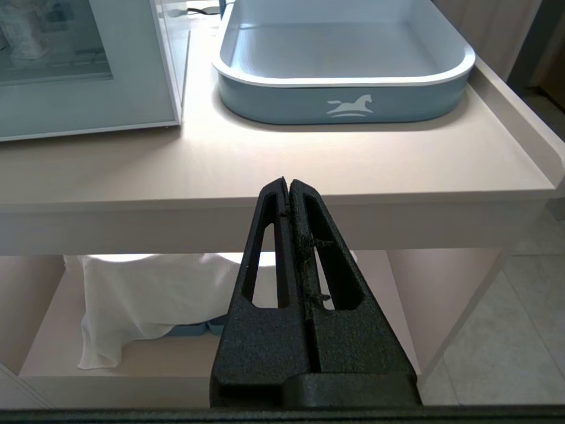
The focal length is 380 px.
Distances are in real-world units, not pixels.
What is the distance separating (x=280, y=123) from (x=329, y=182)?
4.77 inches

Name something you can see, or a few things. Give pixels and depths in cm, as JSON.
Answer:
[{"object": "blue-and-white tray", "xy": [344, 100], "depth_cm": 46.7}]

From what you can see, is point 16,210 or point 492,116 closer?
point 16,210

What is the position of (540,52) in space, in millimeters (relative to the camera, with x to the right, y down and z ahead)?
(1292, -801, 2017)

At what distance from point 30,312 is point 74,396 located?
0.20m

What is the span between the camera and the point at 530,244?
146.6 cm

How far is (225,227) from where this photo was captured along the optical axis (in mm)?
427

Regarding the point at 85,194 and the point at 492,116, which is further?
the point at 492,116

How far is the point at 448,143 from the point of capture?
46.2 centimetres

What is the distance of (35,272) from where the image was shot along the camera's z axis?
31.45 inches

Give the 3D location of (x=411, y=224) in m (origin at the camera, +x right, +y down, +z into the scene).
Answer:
(0.142, 0.013, 0.436)

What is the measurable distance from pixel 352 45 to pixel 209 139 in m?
0.34

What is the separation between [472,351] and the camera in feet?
3.96

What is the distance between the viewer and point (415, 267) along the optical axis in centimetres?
78.2

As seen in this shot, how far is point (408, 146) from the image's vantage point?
0.46 meters

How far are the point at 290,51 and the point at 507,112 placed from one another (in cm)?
34.0

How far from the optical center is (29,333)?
77.7 cm
